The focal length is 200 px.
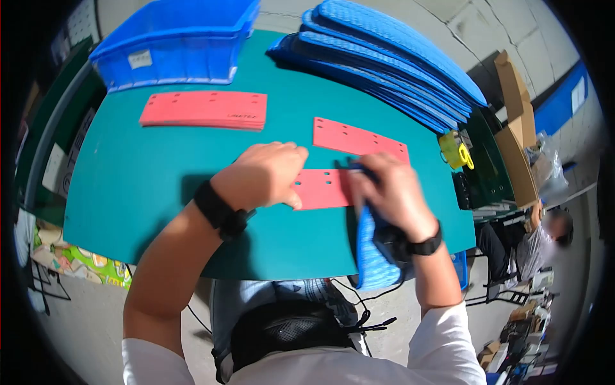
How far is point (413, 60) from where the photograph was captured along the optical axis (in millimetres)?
298

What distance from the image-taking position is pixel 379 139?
0.38m

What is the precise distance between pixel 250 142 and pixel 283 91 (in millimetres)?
137

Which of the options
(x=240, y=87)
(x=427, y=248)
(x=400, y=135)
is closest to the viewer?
(x=427, y=248)

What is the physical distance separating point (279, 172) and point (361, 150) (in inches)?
8.24

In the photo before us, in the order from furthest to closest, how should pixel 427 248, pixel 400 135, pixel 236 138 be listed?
pixel 400 135, pixel 236 138, pixel 427 248

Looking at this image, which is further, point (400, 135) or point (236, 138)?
point (400, 135)

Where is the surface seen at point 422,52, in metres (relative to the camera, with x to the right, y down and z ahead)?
(0.220, -0.282, 0.270)

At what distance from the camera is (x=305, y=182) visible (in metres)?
0.30

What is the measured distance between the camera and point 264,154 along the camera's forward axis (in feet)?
0.68

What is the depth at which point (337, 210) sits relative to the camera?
29.9cm

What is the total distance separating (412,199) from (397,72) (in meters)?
0.29

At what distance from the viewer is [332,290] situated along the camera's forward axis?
45.5cm

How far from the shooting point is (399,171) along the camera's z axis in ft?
0.76

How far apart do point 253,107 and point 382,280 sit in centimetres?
35.4

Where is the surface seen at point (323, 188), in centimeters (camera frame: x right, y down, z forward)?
(1.7, -1.0, 30.4)

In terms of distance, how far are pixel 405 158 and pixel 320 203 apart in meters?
0.24

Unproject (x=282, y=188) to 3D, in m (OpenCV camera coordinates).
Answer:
(-0.032, -0.007, 0.207)

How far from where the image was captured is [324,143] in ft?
1.08

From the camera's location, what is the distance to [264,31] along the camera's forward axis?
394mm

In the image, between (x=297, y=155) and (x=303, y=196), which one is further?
(x=303, y=196)

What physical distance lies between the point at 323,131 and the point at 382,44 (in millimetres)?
213

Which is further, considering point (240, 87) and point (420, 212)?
point (240, 87)
